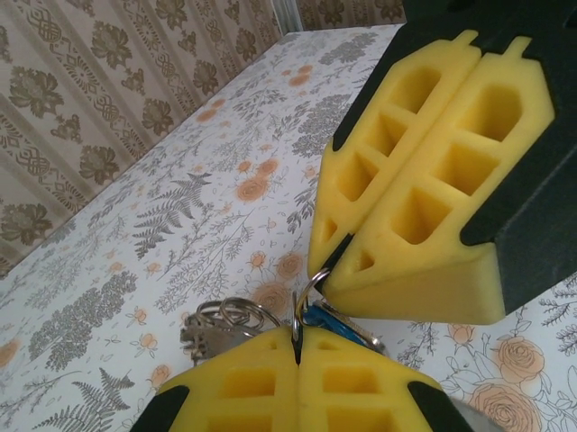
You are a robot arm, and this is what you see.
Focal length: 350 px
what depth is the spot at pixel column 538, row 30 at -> 2.5 inches
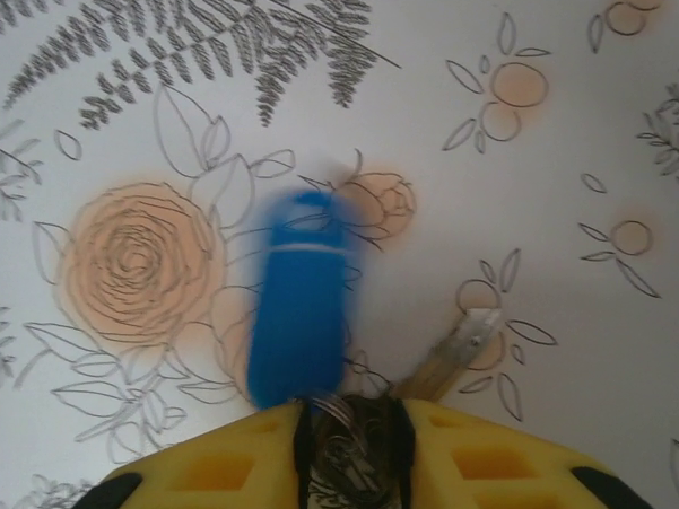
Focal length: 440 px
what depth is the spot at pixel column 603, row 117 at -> 3.9 inches
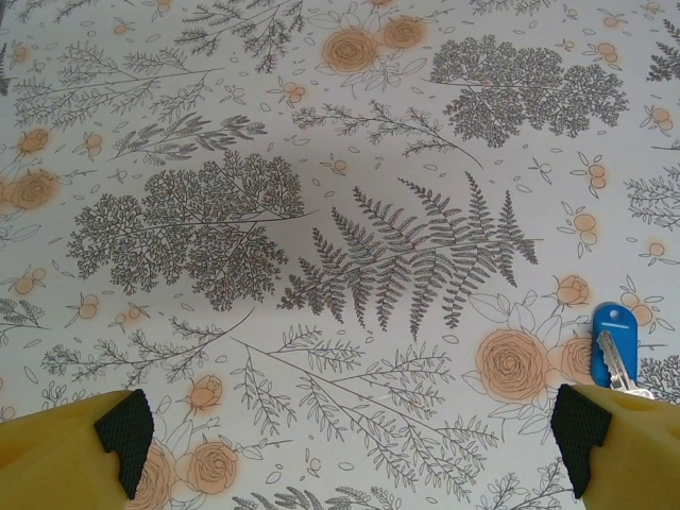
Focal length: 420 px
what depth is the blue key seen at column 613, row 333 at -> 9.0 inches
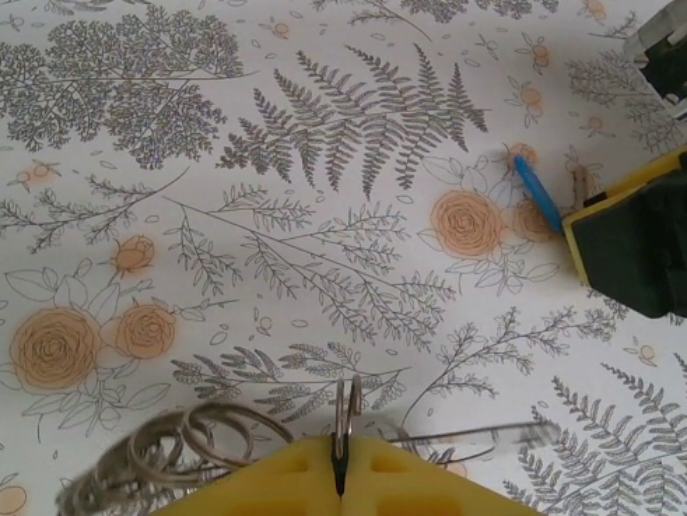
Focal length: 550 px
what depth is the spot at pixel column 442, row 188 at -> 12.1 inches
